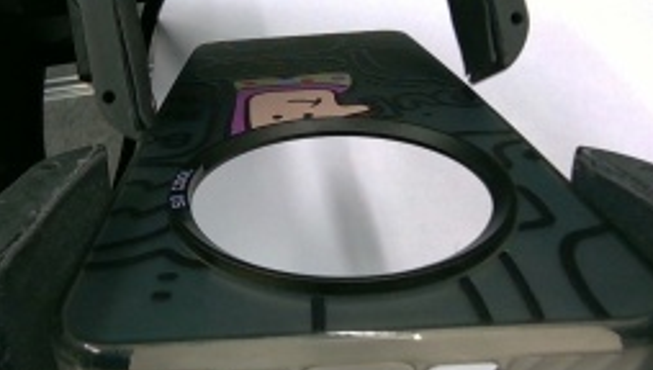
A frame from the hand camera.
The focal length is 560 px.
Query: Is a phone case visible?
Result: yes
